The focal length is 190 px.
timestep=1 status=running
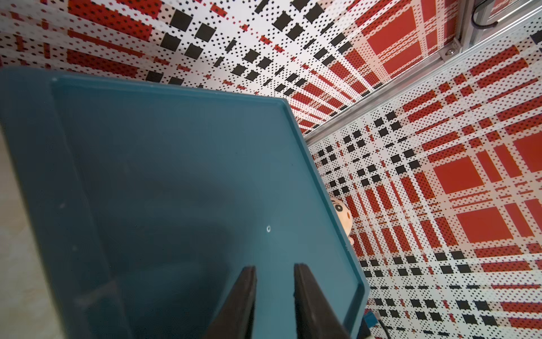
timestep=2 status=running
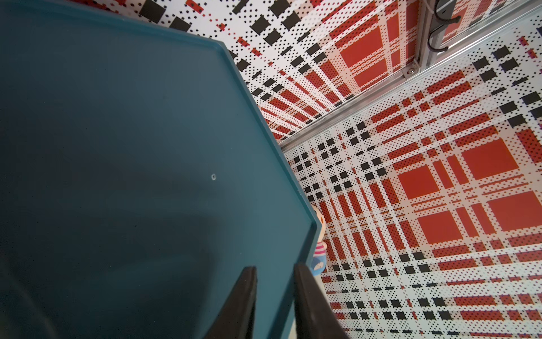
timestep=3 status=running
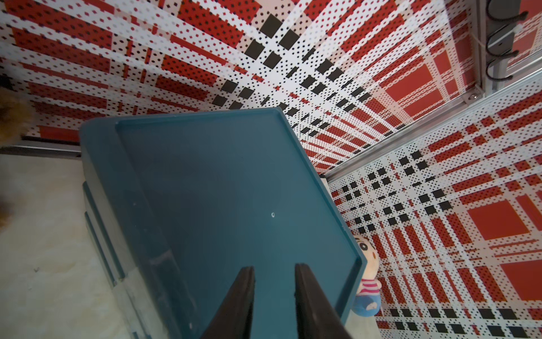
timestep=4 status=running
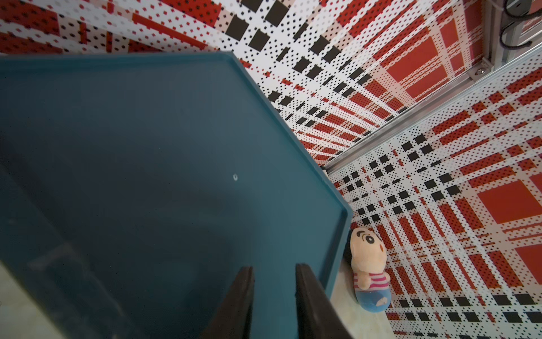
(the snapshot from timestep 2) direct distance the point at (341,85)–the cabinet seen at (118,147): 49.1cm
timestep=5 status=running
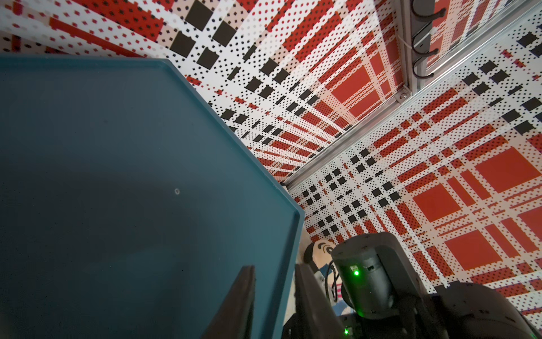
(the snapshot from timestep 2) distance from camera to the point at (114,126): 9.2cm
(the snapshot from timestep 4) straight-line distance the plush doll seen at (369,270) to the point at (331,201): 35.1cm
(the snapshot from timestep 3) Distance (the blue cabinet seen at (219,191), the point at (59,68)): 24.1cm
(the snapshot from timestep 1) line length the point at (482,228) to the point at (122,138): 66.7cm
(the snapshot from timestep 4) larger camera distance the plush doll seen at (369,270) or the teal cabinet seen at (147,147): the plush doll
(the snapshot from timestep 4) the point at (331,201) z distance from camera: 19.7cm
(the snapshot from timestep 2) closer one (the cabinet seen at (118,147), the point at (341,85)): the cabinet seen at (118,147)
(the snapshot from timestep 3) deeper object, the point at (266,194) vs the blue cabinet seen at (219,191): the point at (266,194)
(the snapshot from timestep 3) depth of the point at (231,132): 17.2cm
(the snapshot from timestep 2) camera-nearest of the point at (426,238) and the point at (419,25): the point at (419,25)
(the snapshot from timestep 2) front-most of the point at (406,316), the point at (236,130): the point at (236,130)
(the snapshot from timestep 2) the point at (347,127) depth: 59.5cm
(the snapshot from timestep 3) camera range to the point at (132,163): 11.1cm
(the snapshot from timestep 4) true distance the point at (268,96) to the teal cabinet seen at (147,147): 24.8cm
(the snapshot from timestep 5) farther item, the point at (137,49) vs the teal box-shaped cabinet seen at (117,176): the point at (137,49)
